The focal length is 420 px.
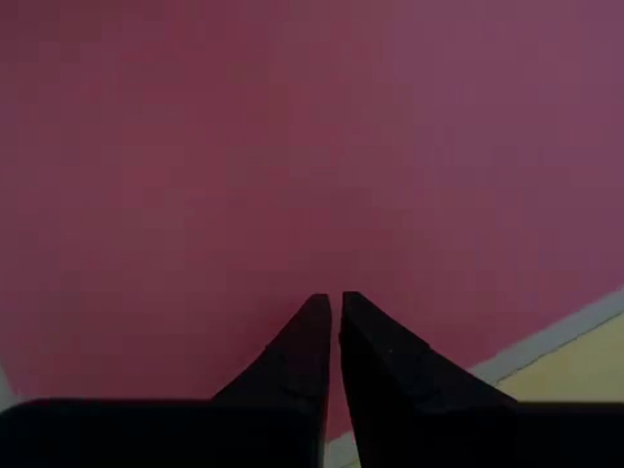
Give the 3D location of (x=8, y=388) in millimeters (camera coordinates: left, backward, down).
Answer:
(84, -111, 43)

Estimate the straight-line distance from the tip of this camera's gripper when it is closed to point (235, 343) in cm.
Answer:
3.1

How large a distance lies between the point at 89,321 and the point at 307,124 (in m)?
0.085

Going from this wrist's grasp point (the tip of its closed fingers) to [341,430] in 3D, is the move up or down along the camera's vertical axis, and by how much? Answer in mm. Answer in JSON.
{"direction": "down", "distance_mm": 37}

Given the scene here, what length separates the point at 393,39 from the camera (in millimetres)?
132

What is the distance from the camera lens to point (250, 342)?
0.394 feet

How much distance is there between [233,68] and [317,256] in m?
0.062

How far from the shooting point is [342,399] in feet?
0.393

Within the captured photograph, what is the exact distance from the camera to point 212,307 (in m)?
0.120

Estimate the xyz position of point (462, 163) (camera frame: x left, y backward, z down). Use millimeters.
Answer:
(-46, -132, -22)

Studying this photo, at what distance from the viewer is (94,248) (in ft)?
0.382

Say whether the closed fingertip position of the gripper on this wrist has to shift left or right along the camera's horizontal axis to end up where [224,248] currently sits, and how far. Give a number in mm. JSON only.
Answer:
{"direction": "left", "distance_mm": 30}

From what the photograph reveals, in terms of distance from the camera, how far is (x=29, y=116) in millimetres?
117

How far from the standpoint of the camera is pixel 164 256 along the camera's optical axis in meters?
0.119

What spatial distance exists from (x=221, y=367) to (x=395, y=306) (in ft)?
0.176

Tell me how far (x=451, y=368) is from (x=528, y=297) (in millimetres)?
78

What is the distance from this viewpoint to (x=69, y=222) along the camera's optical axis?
11.6 centimetres

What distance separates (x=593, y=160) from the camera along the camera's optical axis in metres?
0.137

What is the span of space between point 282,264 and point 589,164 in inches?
3.99

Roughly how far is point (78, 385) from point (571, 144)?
0.164 metres

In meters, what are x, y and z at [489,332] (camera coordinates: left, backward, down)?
(-0.053, -0.129, 0.029)

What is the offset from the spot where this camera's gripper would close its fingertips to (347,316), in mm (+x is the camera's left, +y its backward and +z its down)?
(-3, 21, -2)
